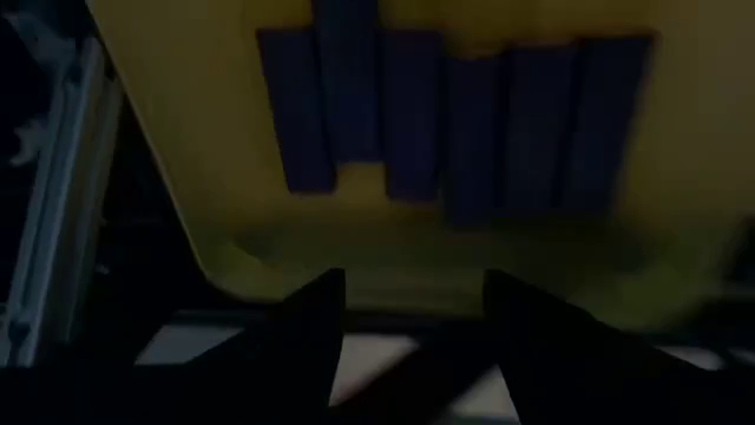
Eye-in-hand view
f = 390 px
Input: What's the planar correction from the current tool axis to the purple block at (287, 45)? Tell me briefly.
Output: It's 38 mm left and 63 mm up.
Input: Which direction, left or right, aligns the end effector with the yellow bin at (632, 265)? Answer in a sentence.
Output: To reach the yellow bin, the hand has to go right.
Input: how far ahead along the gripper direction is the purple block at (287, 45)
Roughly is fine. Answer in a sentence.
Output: The forward distance from the fingertips along the gripper's pointing direction to the purple block at (287, 45) is 26 mm.
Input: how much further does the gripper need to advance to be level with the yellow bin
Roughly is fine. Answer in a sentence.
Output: The yellow bin lies ahead of the gripper tips, along the gripper axis, by 25 mm.
